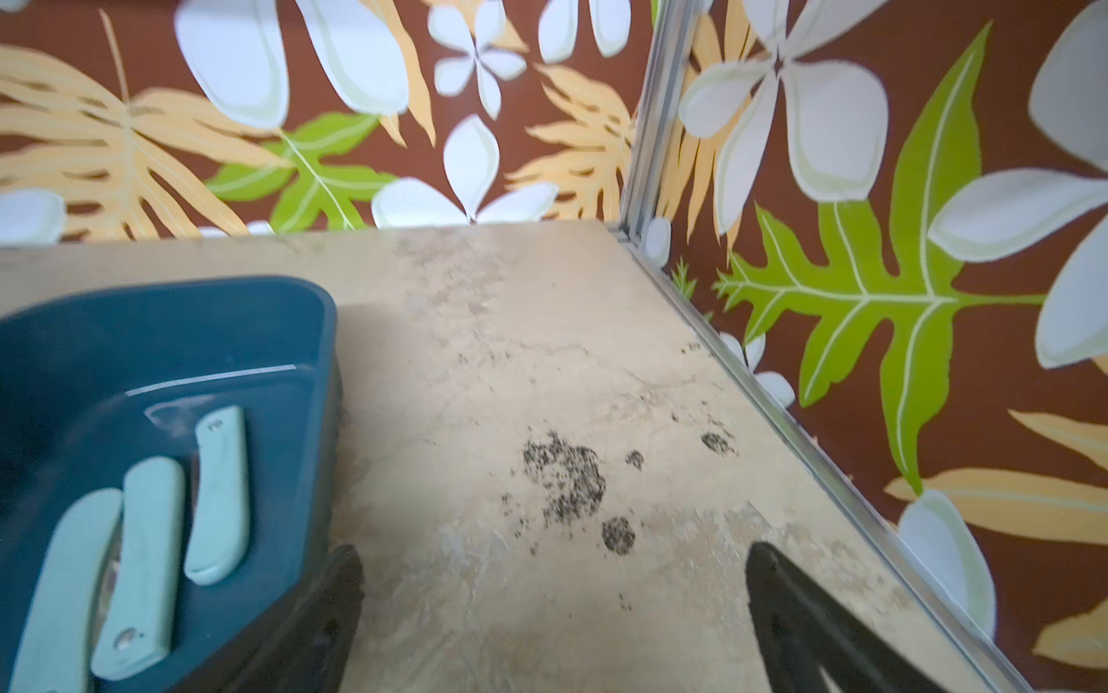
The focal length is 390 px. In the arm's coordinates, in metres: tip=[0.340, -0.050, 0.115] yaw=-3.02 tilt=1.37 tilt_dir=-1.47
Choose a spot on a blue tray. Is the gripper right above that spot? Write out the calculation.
Blue tray: pixel (121, 364)
Going straight down, the gripper lands at: (532, 691)
Offset right in the picture ≈ -0.253 m
Offset up in the picture ≈ 0.131 m
Picture right, in the arm's axes = (cos(yaw), sin(yaw)) = (cos(-3.02), sin(-3.02)) = (-0.993, -0.121)
Picture up, in the arm's axes = (-sin(yaw), cos(yaw)) = (0.121, -0.993)
Move = offset right × picture right + offset up × picture up = -0.253 × (-0.993, -0.121) + 0.131 × (0.121, -0.993) = (0.267, -0.099) m
Goal = tip + move = (0.340, -0.050) + (0.267, -0.099) = (0.607, -0.149) m
Length of the move = √(0.267² + (-0.099)²) = 0.285 m
Lined up (within 0.02 m)? 0.285 ≥ 0.02, so no
